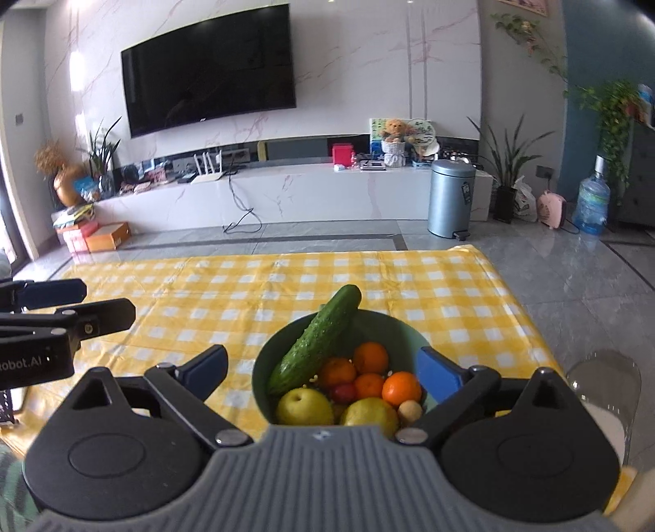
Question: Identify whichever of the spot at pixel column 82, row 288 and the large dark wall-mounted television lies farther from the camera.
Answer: the large dark wall-mounted television

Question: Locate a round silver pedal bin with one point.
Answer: column 450, row 199

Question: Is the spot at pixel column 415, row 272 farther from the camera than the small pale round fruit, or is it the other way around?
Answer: the spot at pixel column 415, row 272

